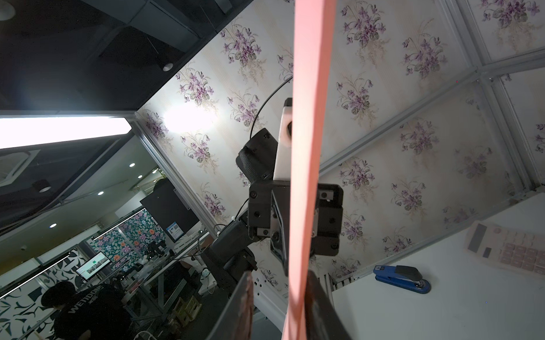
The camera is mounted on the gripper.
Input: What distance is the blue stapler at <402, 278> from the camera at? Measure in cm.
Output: 58.0
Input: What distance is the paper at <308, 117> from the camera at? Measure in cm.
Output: 5.8
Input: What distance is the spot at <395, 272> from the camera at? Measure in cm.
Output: 59.1
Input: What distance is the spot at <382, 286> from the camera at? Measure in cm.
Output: 63.0
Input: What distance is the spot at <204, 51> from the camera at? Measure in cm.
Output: 66.7
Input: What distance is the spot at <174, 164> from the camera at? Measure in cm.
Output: 78.8
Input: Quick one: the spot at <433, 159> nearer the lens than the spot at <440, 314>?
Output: No.
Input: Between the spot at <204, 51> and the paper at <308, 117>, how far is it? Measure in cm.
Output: 74.8
